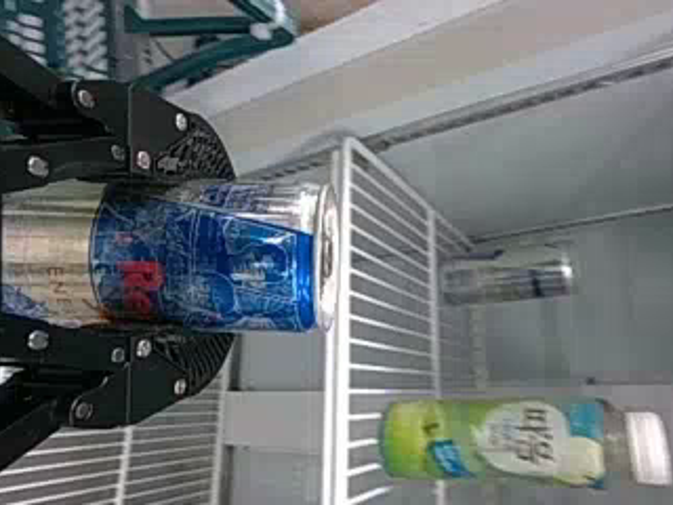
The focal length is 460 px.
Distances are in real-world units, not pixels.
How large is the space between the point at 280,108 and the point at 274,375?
21.21 inches

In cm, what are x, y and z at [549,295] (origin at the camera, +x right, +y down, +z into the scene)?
(20.2, 4.1, 41.4)

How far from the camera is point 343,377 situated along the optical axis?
29.8 cm

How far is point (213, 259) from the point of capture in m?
0.149

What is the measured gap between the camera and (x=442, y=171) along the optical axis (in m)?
0.413

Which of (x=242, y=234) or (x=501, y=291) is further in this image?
(x=501, y=291)

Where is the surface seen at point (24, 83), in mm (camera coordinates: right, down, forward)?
(-69, -38, 108)

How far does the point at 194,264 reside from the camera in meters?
0.150

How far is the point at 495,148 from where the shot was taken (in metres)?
0.373

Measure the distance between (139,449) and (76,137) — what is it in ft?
2.147

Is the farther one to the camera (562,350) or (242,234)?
(562,350)

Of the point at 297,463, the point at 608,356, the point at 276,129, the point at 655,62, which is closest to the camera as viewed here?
the point at 655,62

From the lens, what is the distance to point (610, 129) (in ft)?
1.107

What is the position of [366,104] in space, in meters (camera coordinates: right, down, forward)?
(0.022, -0.105, 0.322)

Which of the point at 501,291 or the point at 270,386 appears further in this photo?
the point at 270,386

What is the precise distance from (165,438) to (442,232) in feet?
1.675

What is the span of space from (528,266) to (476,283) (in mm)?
54

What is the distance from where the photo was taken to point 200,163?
0.557 ft

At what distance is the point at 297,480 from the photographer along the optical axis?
0.703 metres

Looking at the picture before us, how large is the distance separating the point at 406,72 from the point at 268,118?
0.111m

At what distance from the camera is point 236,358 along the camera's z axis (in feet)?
2.683

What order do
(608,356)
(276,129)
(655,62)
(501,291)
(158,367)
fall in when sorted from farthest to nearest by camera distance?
(608,356)
(501,291)
(276,129)
(655,62)
(158,367)
